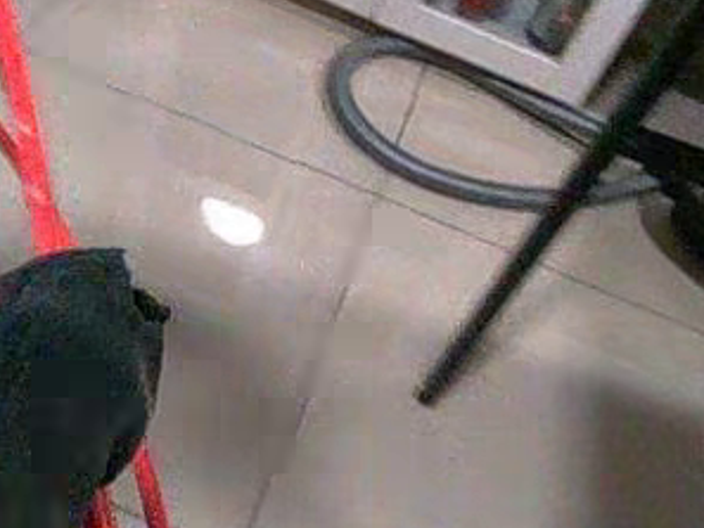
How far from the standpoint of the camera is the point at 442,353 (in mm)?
1147

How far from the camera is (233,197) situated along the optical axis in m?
1.21

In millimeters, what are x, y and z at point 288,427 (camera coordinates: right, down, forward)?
(-68, 172, 1033)

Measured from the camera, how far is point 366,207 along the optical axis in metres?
1.26

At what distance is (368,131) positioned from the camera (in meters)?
1.31

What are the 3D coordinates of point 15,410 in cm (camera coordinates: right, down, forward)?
(-2.5, 1.1, 7.2)

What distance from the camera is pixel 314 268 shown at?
1.17 metres

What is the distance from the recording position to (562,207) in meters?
0.85

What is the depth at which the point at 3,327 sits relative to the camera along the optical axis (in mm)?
75

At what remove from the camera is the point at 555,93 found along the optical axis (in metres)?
1.42

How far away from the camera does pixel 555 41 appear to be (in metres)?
1.42

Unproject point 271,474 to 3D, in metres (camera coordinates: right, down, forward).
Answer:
(-0.083, 0.215, 1.001)
